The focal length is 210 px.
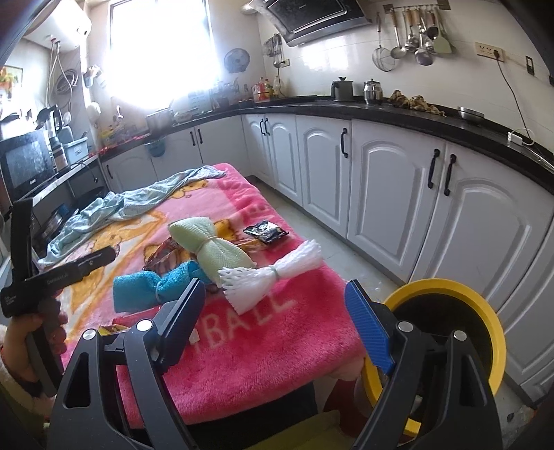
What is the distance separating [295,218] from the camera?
56.96 inches

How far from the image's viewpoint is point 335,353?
0.199 meters

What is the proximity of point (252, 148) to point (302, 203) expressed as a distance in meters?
0.747

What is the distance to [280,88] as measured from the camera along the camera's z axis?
1821 millimetres

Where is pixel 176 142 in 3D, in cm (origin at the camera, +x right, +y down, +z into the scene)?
(-80.7, -69.8, 151.2)

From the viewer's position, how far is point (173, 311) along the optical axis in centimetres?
8.4

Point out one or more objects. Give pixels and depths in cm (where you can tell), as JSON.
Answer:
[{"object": "black wrapper", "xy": [267, 232], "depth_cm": 36.3}, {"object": "white foam net", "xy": [274, 277]}, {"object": "yellow-rimmed bin", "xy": [436, 287], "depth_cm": 28.7}]

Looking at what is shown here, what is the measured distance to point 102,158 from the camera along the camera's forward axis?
1239mm

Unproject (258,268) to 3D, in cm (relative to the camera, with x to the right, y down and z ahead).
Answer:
(-2.7, 6.3, 33.1)

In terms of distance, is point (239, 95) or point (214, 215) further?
point (239, 95)

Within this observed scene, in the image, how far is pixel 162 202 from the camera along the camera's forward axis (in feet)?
1.950

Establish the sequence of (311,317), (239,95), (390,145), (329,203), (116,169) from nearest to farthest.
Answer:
(311,317) → (390,145) → (329,203) → (116,169) → (239,95)

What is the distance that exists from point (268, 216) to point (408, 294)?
0.312m

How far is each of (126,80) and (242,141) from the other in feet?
4.702

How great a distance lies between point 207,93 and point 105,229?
197.1cm

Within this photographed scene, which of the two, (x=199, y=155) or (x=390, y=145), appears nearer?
(x=390, y=145)

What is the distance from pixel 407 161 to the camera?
576 millimetres

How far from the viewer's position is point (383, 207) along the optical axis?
756 mm
